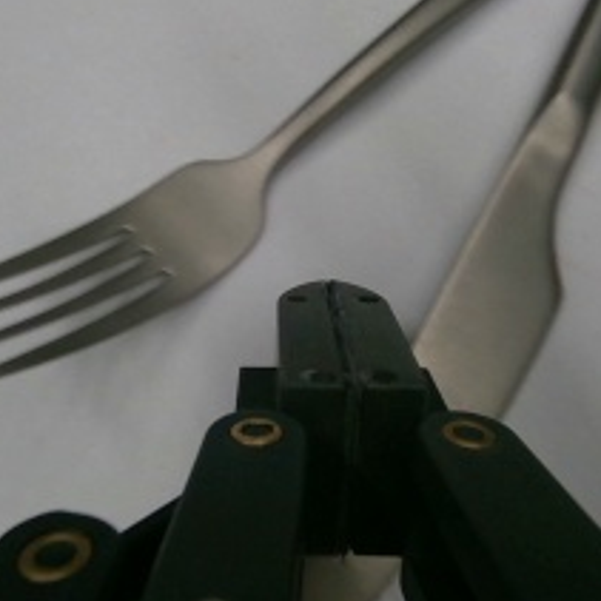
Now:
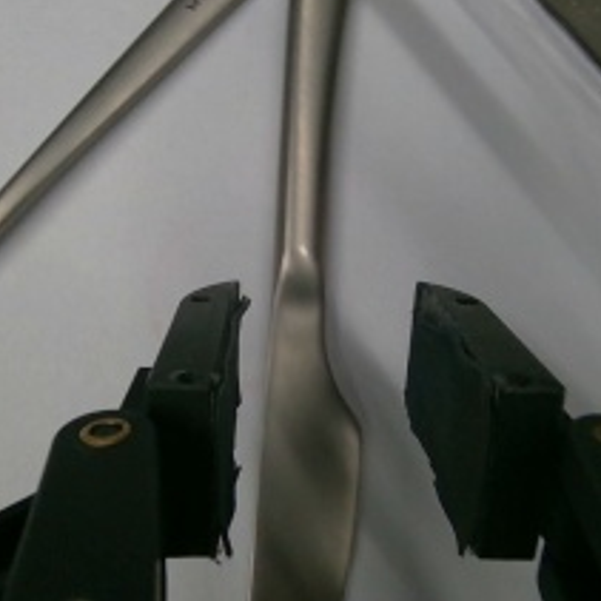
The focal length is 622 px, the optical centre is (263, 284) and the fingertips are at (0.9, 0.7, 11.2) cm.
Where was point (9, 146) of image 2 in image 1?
[356, 21]
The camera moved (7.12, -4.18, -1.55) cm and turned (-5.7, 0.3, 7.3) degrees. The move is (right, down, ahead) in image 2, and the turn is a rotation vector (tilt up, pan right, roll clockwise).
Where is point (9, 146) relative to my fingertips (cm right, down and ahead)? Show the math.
In image 1: (356, 21)
Lens distortion: small
Corrected for the turn = (356, 21) rotated by (5.7, -0.3, -7.3) degrees = (317, -65)
Disparity in x = 317 - 9 = 308 px
Pixels from centre = 317 - 263 = 54 px
Depth = (focal length * move right - pixels from centre * move ahead) / disparity = (622 * 7.12 - 54 * (-1.55)) / 308 = (4428.64 - (-83.7)) / 308 = 4512.34 / 308 = 14.7 cm
Right of the camera = (x - centre x) * depth / focal length = (9 - 263) * 14.7 / 622 = -6.0 cm
Down from the camera = (y - centre y) * depth / focal length = (146 - 284) * 14.7 / 622 = -3.3 cm
From the fingertips = (right, down, depth) - fingertips = (-6.0, -3.3, 14.7) - (0.9, 0.7, 11.2) = (-6.9, -4.0, 3.5) cm
If I closed now, would that point be between the fingertips? no
